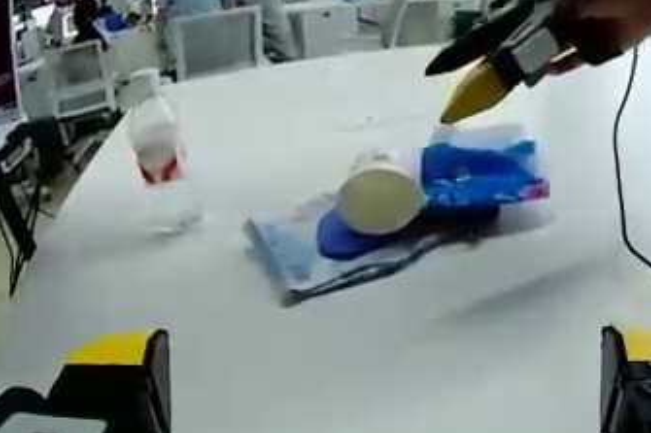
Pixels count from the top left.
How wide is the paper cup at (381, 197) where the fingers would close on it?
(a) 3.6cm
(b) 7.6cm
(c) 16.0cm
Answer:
b
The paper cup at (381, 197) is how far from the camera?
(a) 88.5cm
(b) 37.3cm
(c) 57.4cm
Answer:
b
